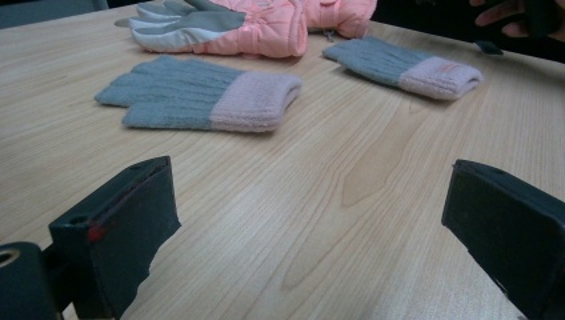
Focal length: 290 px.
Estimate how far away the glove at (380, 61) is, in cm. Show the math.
Real size ~ 15.2 cm
Edge pixels: (330, 47), (472, 88)
Size in pixels = sqrt((472 - 330)**2 + (88 - 47)**2) = 148 px
Distance from the camera = focal length * real size / size in pixels = 290 * 15.2 / 148 = 29.8 cm
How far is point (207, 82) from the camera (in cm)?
24.6
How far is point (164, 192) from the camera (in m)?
0.087
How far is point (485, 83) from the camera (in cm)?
30.0
